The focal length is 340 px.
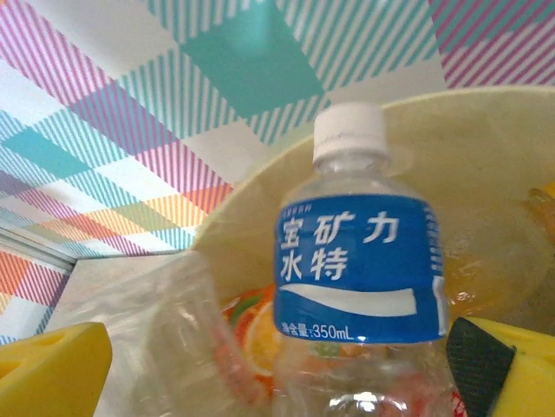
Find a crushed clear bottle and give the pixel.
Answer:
(186, 348)

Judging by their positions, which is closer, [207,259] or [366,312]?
[366,312]

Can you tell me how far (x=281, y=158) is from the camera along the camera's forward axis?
192 mm

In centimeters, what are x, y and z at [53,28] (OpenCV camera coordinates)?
(-17.9, -14.8, 27.5)

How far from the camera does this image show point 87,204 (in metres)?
0.58

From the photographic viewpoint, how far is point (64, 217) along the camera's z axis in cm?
65.1

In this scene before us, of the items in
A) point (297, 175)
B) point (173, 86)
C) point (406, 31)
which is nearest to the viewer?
point (297, 175)

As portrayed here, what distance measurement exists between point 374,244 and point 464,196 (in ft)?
0.36

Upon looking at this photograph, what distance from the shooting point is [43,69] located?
0.32m

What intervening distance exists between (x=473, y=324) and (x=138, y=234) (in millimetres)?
651

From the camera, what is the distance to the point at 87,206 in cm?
58.4

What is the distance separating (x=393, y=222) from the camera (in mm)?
125

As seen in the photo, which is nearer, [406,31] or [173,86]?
[406,31]

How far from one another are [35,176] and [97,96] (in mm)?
274

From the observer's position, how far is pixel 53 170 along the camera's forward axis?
49.3cm

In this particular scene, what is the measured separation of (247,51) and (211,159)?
0.16 meters

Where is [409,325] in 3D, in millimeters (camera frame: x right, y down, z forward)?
(46, 39, 115)

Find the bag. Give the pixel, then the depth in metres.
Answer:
(486, 156), 0.180 metres

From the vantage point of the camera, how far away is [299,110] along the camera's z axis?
0.30 metres
